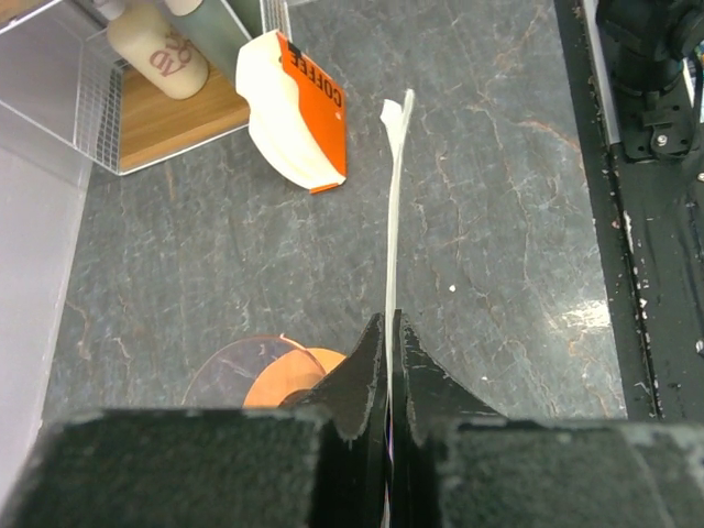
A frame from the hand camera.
**Not the pixel distance, the real one: how far is the point at (700, 325) from the point at (546, 277) (millimetres)?**
141 millimetres

**With the point at (546, 277) as zero, what's the depth of the point at (413, 54) (millimetres)?**
149 millimetres

**Where along the depth axis is the point at (76, 323), counting from the camera (millimetres)?**
688 millimetres

**how far past the point at (688, 354) is the point at (215, 345), depth-wise
Give it in millimetres.**
197 millimetres

**Which one's further back, the point at (700, 325) or the point at (272, 45)?**
The point at (272, 45)

**need distance the point at (688, 354) to the point at (272, 45)
Give it in millimetres.**
518 millimetres

